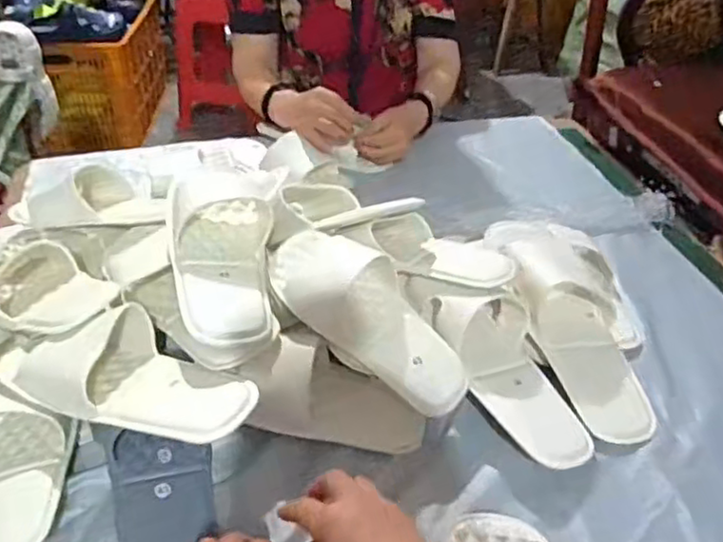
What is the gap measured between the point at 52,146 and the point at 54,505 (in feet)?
6.043

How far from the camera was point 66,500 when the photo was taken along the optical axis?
1.865 ft

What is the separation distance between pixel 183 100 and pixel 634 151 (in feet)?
6.149

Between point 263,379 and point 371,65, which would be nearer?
point 263,379

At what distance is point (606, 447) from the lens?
641 mm

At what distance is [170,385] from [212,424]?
0.061m

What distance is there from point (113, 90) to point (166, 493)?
1.903 meters

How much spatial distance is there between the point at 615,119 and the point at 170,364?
821mm

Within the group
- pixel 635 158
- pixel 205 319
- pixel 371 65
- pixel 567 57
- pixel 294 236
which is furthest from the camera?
pixel 567 57

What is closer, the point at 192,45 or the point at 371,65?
the point at 371,65

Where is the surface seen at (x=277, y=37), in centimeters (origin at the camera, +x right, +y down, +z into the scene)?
(-15.1, -41.8, 117.7)

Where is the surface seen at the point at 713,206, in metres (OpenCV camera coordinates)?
(0.486, -0.089, 0.928)

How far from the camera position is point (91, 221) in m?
0.779

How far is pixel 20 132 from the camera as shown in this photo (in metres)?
1.250

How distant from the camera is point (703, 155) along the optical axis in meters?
0.944

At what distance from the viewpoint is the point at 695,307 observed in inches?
32.20

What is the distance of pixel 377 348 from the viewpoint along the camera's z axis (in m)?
0.621

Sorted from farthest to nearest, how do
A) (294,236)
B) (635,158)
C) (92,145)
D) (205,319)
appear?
(92,145), (635,158), (294,236), (205,319)

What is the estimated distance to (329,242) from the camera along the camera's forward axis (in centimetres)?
68.5

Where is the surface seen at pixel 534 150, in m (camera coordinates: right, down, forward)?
(0.280, -0.196, 1.084)

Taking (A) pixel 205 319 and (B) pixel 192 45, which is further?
(B) pixel 192 45

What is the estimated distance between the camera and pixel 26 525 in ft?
1.776

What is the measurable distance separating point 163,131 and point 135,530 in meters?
2.116
